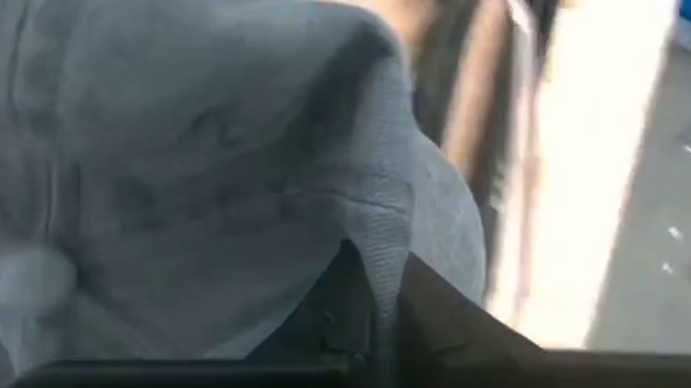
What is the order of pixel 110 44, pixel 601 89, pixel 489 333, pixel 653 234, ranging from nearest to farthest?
pixel 489 333, pixel 110 44, pixel 601 89, pixel 653 234

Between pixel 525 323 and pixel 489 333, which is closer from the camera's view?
pixel 489 333

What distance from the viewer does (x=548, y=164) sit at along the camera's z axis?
0.32 metres

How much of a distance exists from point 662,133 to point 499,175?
1.73 metres

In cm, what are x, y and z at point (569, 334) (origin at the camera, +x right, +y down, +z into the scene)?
(16.6, 10.4, 36.0)

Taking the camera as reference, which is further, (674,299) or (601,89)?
(674,299)

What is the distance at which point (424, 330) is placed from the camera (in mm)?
68

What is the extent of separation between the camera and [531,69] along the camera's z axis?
11.20 inches

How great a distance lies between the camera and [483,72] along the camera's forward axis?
0.907ft

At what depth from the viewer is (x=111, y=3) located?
0.515 ft

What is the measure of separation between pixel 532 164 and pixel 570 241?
7.4cm

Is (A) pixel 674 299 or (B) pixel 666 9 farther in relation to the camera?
(A) pixel 674 299

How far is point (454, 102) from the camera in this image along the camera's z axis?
0.880 ft

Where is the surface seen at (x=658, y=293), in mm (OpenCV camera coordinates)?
(1172, 374, 1819)

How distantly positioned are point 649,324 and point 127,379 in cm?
219.0

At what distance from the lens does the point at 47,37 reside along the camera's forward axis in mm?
156

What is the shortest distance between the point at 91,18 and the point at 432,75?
0.17m

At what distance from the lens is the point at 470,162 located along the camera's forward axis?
0.28 m

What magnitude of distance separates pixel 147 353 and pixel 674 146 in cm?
199.0

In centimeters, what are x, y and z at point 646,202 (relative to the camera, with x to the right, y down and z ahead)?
(106.5, 2.7, 170.7)

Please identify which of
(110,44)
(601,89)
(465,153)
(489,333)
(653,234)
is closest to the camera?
(489,333)

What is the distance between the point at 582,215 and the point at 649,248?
5.590ft

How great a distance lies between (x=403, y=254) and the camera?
0.312 feet
